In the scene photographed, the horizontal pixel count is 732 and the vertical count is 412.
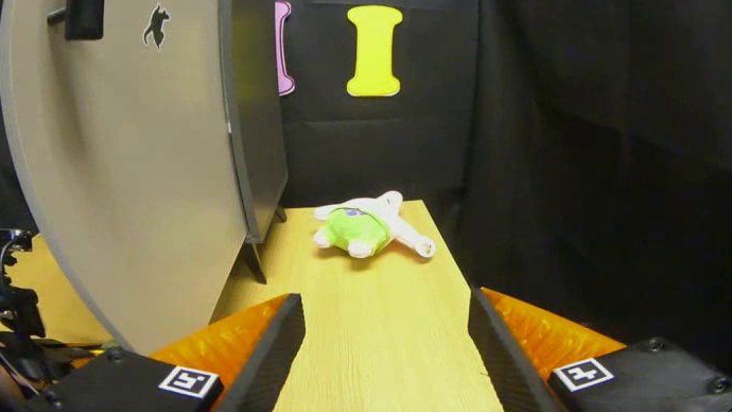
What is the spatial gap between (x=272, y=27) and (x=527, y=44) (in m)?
0.599

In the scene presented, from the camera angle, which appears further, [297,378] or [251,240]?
[251,240]

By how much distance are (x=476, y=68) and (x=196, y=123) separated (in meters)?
0.816

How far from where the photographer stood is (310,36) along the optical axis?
75.4 cm

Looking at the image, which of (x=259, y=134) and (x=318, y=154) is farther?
(x=318, y=154)

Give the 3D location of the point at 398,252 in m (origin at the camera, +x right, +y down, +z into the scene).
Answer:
(0.067, 0.111, 0.703)

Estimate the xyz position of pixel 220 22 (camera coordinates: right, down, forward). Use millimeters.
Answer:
(-195, -257, 347)

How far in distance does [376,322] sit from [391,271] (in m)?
0.141

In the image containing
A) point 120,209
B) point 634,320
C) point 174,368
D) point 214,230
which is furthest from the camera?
point 634,320

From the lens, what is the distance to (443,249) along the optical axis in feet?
2.315

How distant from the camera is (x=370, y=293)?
1.944 feet

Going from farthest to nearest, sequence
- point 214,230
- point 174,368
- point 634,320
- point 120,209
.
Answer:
point 634,320 > point 214,230 > point 120,209 > point 174,368

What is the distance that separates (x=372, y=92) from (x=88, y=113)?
2.584 ft

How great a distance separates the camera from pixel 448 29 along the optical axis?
2.609 feet

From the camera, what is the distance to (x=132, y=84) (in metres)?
0.198

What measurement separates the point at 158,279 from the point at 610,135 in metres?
0.743

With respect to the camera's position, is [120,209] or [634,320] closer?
[120,209]

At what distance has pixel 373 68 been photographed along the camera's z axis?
0.826m

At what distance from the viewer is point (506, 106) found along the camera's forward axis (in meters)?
0.808

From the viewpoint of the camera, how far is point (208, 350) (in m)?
0.102

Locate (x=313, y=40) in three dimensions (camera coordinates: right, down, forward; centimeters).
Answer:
(-14.0, -47.2, 76.1)

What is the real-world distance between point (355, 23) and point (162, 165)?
71.6cm

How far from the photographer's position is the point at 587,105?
560 millimetres
